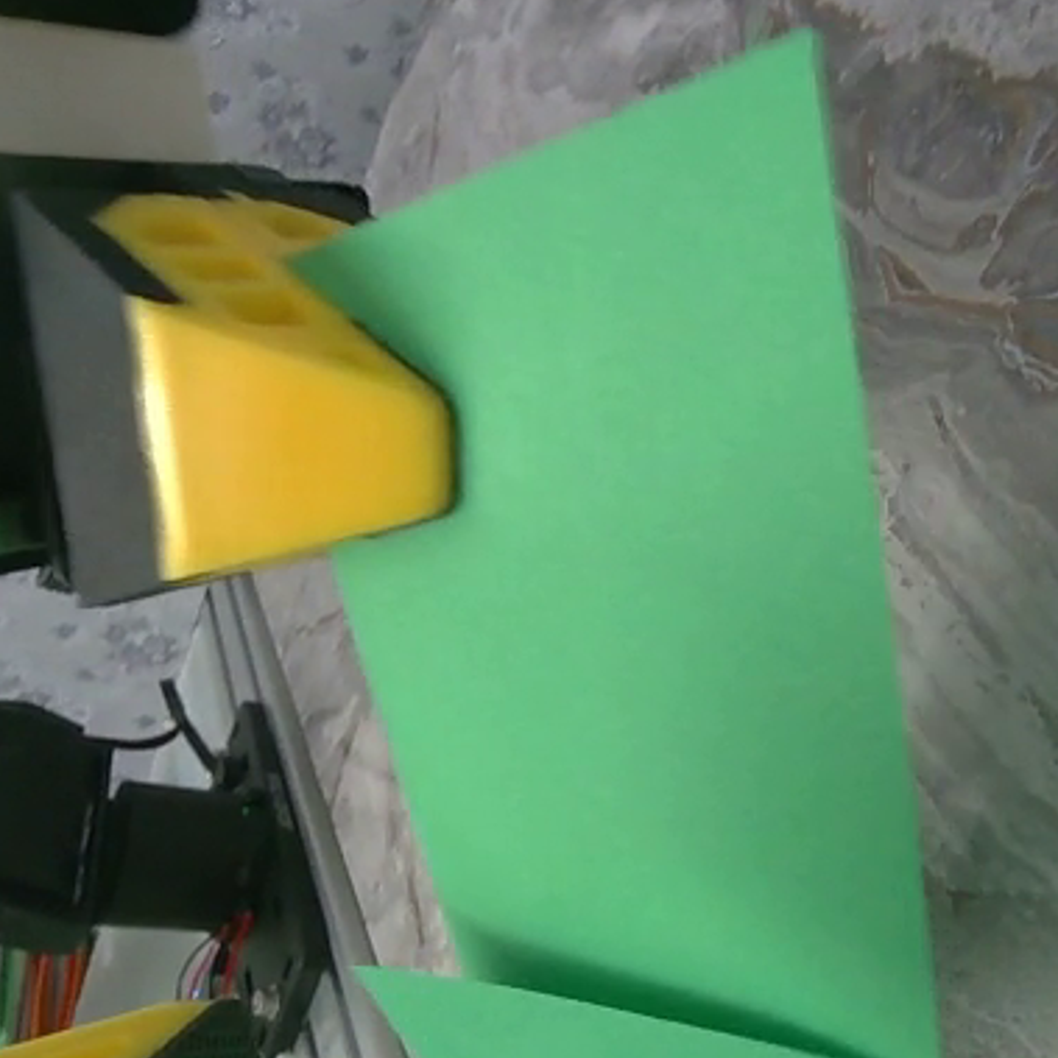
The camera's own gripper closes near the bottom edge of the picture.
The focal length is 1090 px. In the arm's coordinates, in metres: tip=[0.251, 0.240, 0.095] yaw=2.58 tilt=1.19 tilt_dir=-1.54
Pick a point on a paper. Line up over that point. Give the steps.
Paper: pixel (635, 671)
Where the gripper would land: (900, 1053)
Error right in the picture: about -0.013 m
Error up in the picture: about 0.041 m
Picture right, in the arm's axes = (cos(yaw), sin(yaw)) = (cos(2.58), sin(2.58)) = (-0.846, 0.533)
Picture up, in the arm's axes = (-sin(yaw), cos(yaw)) = (-0.533, -0.846)
Move = error right * picture right + error up * picture up = -0.013 * (-0.846, 0.533) + 0.041 * (-0.533, -0.846) = (-0.011, -0.042) m
Goal = tip + move = (0.251, 0.240) + (-0.011, -0.042) = (0.240, 0.198) m
Length of the move = sqrt((-0.011)^2 + (-0.042)^2) = 0.043 m
Already lined up (within 0.02 m)? 0.043 >= 0.02, so no
